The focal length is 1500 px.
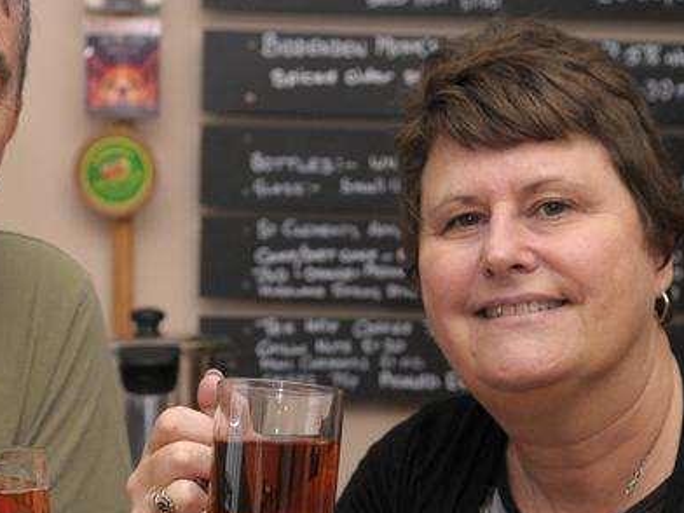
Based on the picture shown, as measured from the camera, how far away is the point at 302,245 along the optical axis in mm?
2912

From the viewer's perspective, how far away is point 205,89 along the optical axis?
9.46ft

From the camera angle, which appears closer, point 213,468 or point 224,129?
point 213,468

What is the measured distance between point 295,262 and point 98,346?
3.74 feet

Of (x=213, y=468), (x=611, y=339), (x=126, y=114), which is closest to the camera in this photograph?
(x=213, y=468)

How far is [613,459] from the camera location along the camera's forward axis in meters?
1.70

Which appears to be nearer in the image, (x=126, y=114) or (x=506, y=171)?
(x=506, y=171)

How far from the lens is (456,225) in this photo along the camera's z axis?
1.69m

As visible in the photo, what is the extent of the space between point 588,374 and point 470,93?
0.34 m

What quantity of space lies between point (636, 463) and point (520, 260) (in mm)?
286

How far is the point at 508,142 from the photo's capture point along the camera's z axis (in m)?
1.65

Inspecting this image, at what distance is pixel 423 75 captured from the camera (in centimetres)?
181

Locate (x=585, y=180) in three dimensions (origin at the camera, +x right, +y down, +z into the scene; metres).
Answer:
(0.26, -0.08, 1.65)

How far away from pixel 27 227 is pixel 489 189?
1.43m

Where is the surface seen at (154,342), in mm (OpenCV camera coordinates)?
(-290, 133, 2306)

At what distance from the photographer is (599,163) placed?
1.66 metres

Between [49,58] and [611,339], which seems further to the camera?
[49,58]

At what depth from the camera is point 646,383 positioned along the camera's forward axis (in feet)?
5.58

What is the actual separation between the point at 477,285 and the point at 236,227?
1.31 meters

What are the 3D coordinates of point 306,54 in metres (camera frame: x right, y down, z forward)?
(-0.07, -0.39, 2.92)

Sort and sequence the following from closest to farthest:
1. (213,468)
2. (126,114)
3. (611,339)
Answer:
(213,468)
(611,339)
(126,114)

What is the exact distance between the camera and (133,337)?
261 centimetres

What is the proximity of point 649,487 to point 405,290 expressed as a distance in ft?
4.19
